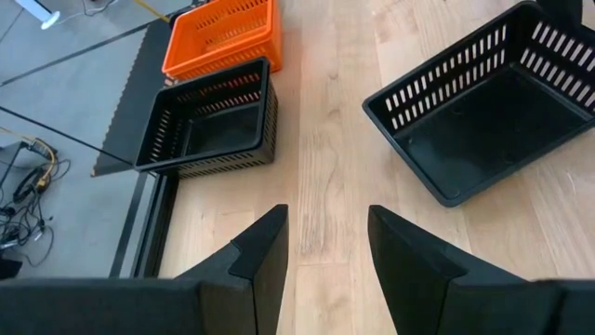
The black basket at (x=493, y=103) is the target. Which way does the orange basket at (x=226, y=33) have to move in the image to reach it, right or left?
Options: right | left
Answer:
right
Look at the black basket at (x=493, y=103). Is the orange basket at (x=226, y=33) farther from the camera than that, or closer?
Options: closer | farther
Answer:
farther
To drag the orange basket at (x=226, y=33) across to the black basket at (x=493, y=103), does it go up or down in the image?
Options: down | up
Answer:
down
